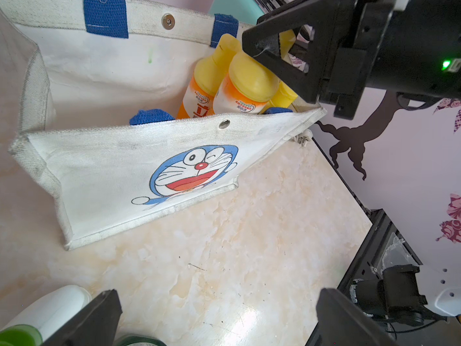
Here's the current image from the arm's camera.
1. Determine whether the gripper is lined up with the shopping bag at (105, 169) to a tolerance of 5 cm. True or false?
false
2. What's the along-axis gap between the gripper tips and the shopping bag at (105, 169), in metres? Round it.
0.10
